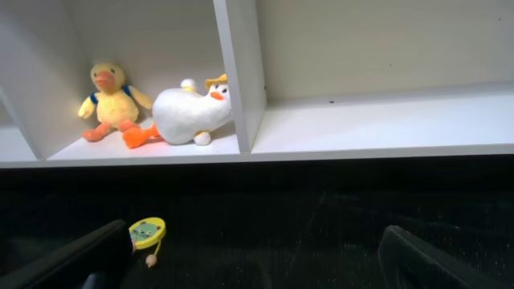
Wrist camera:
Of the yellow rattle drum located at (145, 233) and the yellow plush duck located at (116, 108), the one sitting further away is the yellow plush duck.
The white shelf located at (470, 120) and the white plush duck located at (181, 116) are 36.7 cm apart.
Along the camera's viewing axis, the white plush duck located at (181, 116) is 34.8 cm out.
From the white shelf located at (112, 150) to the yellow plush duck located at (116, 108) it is 8.2 cm.
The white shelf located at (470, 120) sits 32.7 cm from the camera.
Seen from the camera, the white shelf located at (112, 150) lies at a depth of 37.5 cm.
